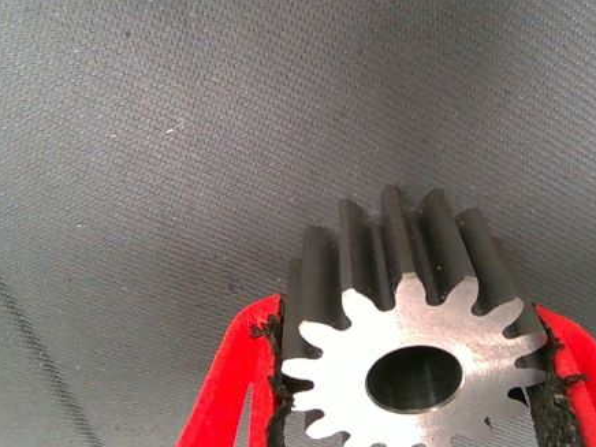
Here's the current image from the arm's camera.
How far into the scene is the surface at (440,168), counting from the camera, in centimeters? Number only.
8.7
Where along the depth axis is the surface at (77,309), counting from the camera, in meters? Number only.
0.107
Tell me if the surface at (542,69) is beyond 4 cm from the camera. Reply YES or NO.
YES.
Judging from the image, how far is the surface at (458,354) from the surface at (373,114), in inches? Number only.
1.5
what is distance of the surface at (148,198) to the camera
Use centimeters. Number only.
9.3
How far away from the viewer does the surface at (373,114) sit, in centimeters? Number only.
8.3
